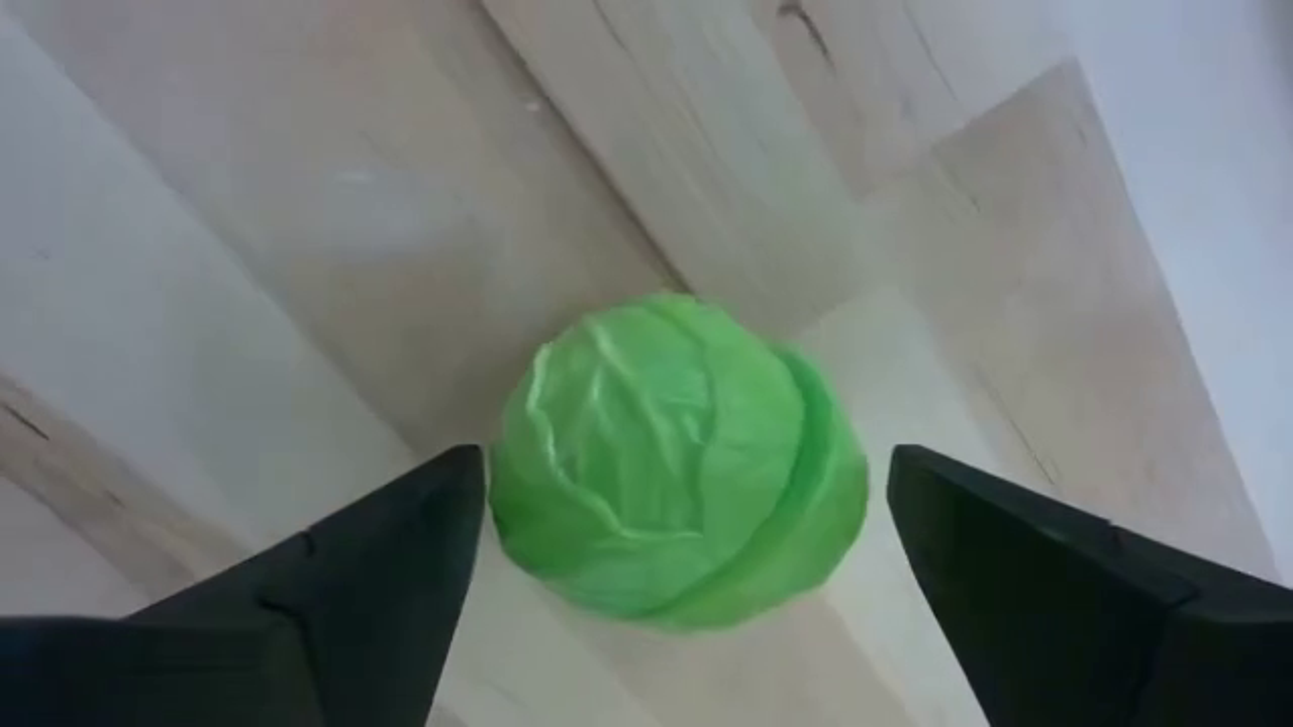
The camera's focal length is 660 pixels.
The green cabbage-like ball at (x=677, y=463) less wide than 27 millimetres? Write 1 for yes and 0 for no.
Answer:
0
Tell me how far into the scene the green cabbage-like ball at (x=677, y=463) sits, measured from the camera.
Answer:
Depth: 8.7 centimetres.
